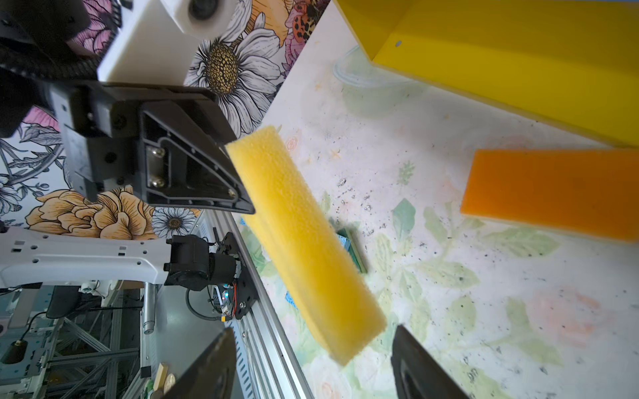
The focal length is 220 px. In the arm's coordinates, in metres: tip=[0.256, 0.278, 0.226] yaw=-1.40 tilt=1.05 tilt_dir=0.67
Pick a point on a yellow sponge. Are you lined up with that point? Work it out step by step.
Yellow sponge: pixel (340, 311)
Spot straight below the gripper: (323, 337)
Offset right in the picture ≈ 0.010 m
Offset up in the picture ≈ 0.010 m
Picture right, in the arm's axes = (cos(yaw), sin(yaw)) = (cos(-1.40), sin(-1.40)) = (0.170, -0.985)
Picture up, in the arm's axes = (-sin(yaw), cos(yaw)) = (0.985, 0.170)
Move = offset right * picture right + offset up * picture up = 0.010 * (0.170, -0.985) + 0.010 * (0.985, 0.170) = (0.012, -0.008) m
Target = tip + move = (0.256, 0.278) + (0.012, -0.008) = (0.268, 0.270) m
Distance to move = sqrt(0.012^2 + (-0.008)^2) = 0.014 m
Lined up (within 0.02 m)? 0.014 < 0.02, so yes
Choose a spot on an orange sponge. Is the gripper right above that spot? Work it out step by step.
Orange sponge: pixel (562, 190)
Spot straight below the gripper: (323, 337)
Offset right in the picture ≈ 0.127 m
Offset up in the picture ≈ 0.101 m
Picture right, in the arm's axes = (cos(yaw), sin(yaw)) = (cos(-1.40), sin(-1.40)) = (0.170, -0.985)
Picture up, in the arm's axes = (-sin(yaw), cos(yaw)) = (0.985, 0.170)
Move = offset right * picture right + offset up * picture up = 0.127 * (0.170, -0.985) + 0.101 * (0.985, 0.170) = (0.121, -0.108) m
Target = tip + move = (0.256, 0.278) + (0.121, -0.108) = (0.377, 0.170) m
Distance to move = sqrt(0.121^2 + (-0.108)^2) = 0.162 m
Lined up (within 0.02 m)? 0.162 >= 0.02, so no
